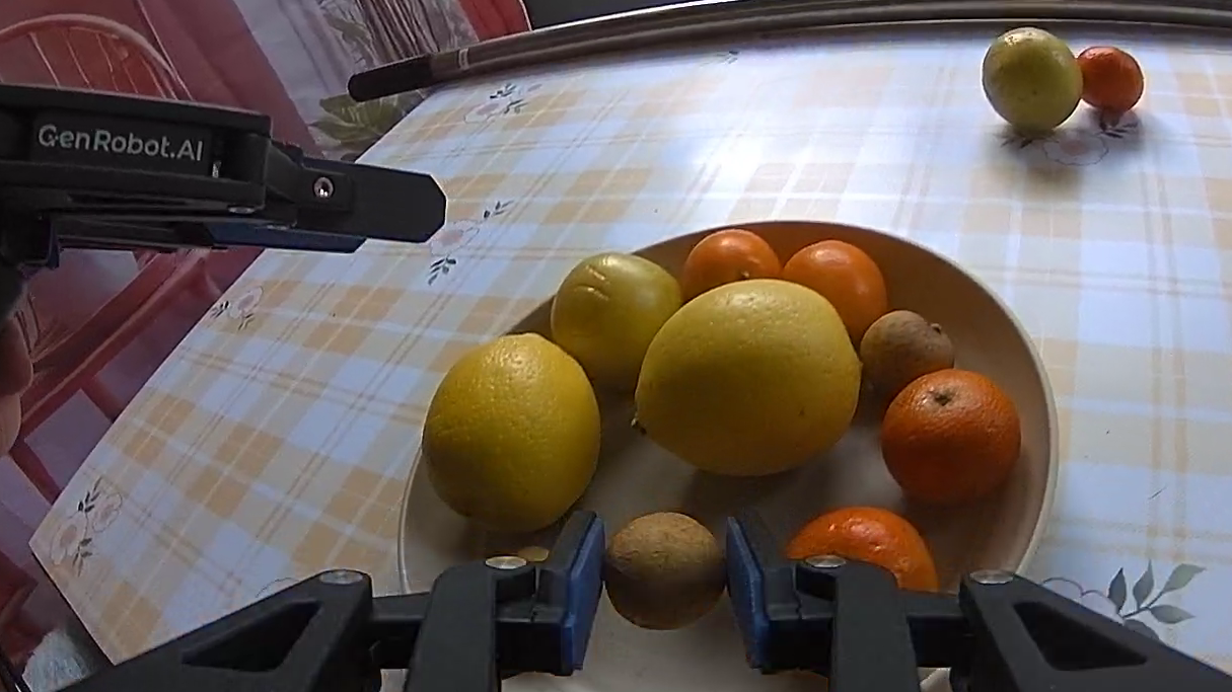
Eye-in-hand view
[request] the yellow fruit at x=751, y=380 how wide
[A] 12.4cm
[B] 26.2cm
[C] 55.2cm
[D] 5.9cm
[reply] [D]
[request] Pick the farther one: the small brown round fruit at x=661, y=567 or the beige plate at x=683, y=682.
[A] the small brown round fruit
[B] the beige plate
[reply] [B]
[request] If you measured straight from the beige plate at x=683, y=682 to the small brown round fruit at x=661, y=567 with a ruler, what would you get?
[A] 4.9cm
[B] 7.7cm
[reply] [B]
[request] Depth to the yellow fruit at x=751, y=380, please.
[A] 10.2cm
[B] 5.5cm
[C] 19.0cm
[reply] [C]
